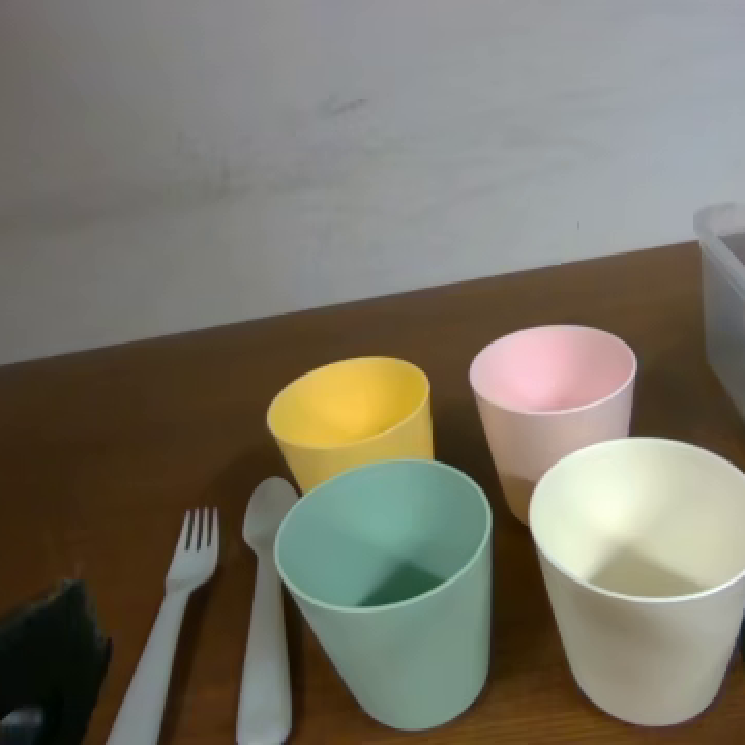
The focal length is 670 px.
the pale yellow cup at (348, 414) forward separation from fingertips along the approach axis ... 24 centimetres
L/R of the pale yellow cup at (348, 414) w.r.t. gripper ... left
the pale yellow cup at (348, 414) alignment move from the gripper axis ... left: 4 centimetres, down: 10 centimetres
